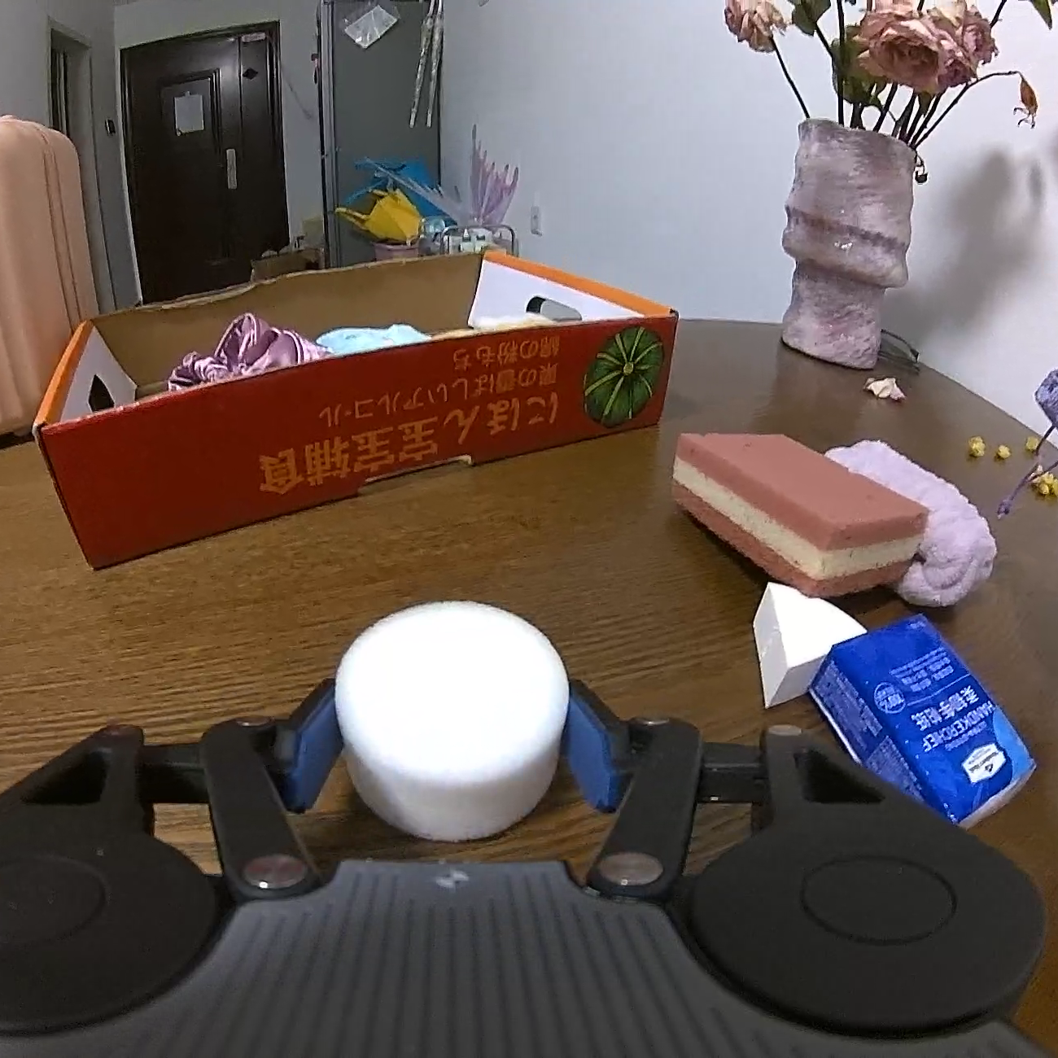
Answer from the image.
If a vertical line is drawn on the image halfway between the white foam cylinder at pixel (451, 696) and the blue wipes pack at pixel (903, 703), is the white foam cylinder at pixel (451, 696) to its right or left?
Left.
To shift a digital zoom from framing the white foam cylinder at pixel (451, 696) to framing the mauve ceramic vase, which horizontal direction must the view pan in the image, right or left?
Right.
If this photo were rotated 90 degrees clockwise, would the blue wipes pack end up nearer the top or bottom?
Bottom.
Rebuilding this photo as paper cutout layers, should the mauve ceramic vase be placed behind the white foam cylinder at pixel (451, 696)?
Yes.
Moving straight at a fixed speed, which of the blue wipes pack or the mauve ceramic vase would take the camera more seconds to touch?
The mauve ceramic vase.
